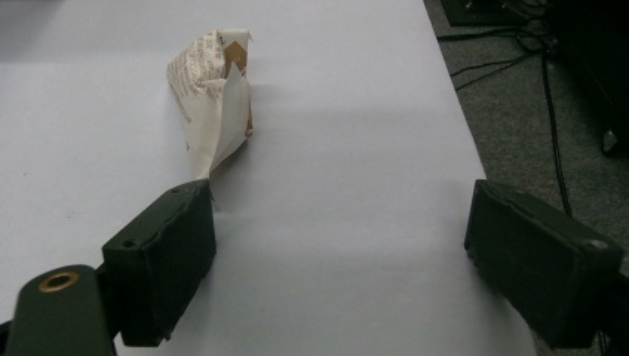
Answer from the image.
the depth at the spot at pixel (515,246)?
A: 7.0 cm
B: 4.3 cm
A
the depth at the spot at pixel (284,117)?
A: 12.6 cm
B: 7.6 cm
A
the depth at the spot at pixel (580,205)?
A: 17.5 cm
B: 8.0 cm
C: 38.2 cm
D: 83.1 cm
D
the depth at the spot at pixel (189,269)?
A: 7.3 cm
B: 1.6 cm
C: 3.4 cm
D: 15.8 cm
A
the depth at the spot at pixel (319,272)?
A: 9.7 cm
B: 13.6 cm
A
